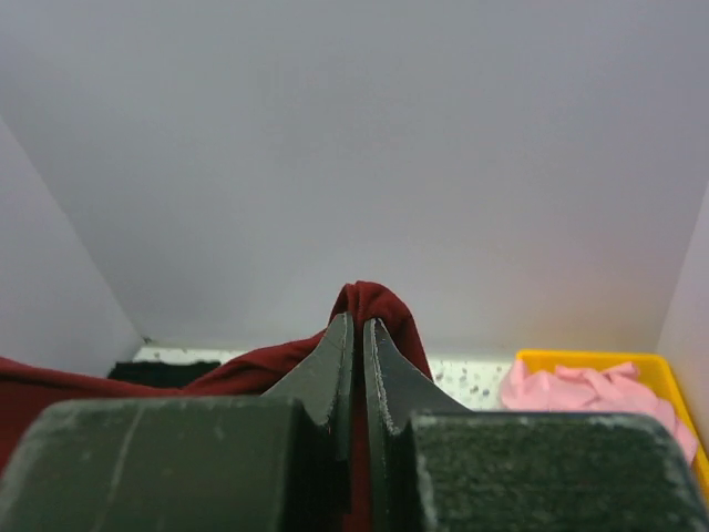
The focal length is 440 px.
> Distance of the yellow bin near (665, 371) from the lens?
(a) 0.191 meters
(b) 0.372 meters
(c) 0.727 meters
c
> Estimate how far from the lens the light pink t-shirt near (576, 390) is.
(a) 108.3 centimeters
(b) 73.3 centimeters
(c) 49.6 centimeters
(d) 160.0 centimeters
b
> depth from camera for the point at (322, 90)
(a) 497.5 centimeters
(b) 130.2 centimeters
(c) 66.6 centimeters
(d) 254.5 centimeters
c
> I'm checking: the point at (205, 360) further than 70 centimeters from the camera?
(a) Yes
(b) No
a
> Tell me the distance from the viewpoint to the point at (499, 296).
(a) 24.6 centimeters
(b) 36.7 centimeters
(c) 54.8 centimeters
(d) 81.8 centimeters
d
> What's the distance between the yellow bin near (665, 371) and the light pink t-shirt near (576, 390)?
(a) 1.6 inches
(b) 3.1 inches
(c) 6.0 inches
c
